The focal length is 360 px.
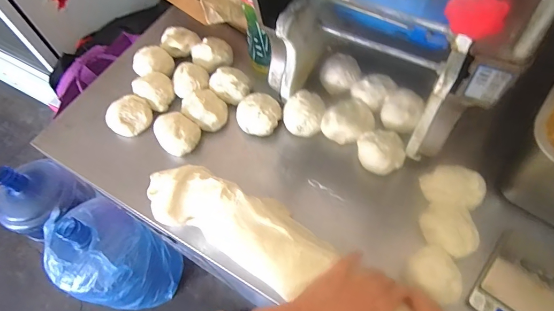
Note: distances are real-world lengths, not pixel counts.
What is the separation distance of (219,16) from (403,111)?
344mm

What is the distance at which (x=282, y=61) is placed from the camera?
56.4 cm

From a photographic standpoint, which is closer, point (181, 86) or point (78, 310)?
point (181, 86)

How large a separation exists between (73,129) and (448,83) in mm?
626

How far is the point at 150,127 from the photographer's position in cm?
62.1

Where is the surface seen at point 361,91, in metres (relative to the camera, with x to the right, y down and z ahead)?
(0.139, -0.106, 0.600)

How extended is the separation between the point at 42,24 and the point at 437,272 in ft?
4.278

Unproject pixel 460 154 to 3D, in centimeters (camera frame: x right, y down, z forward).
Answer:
(34.4, -0.3, 67.9)

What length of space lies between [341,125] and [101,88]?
1.472 feet

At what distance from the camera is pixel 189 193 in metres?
0.527

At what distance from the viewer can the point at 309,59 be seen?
1.959 feet

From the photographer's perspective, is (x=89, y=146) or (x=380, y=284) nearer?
(x=380, y=284)

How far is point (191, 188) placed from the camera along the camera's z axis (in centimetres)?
52.9

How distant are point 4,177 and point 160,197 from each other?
2.575ft

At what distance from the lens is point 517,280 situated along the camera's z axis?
0.450m

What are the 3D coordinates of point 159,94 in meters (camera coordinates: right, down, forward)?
(-0.203, -0.106, 0.630)

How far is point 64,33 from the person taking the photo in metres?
1.220

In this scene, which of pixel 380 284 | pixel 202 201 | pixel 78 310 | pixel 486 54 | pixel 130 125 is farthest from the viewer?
pixel 78 310

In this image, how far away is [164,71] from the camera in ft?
2.204

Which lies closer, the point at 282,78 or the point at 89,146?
the point at 282,78

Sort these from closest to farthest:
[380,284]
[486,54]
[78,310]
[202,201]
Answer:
[486,54] < [380,284] < [202,201] < [78,310]

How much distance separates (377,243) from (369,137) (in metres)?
0.380

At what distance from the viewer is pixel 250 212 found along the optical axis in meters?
0.475
